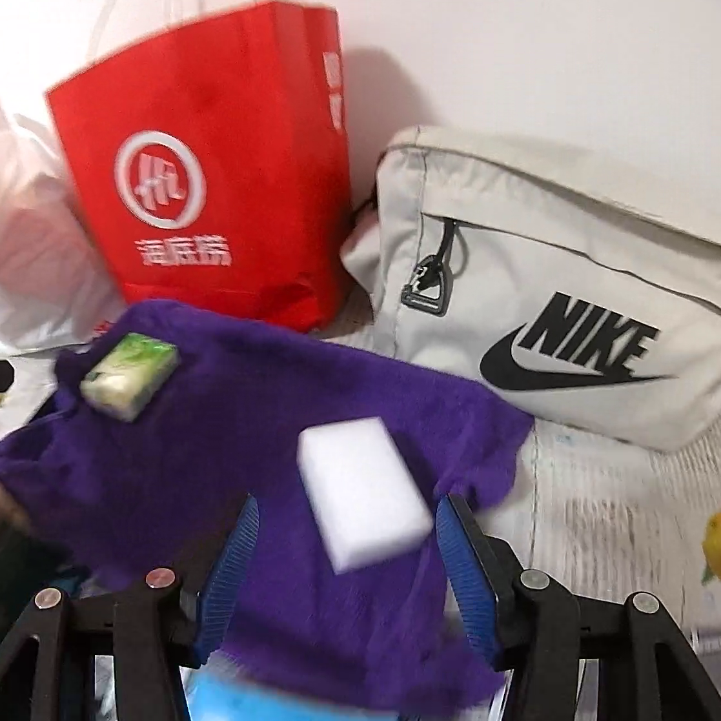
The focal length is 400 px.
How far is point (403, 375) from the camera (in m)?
0.267
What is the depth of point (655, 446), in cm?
24.3
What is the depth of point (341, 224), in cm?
31.5
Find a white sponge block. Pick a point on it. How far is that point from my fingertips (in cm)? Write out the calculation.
Where the fingertips would meet: pixel (349, 509), depth ≈ 12.9 cm
White sponge block: pixel (372, 515), depth ≈ 20.3 cm
Ahead = object depth - fingertip depth = 20.3 - 12.9 = 7.4 cm
Right of the fingertips ≈ 1.3 cm
Down from the fingertips ≈ 2.4 cm
Distance = √(ahead² + right² + down²) = √(7.4² + 1.3² + 2.4²) = 7.9 cm
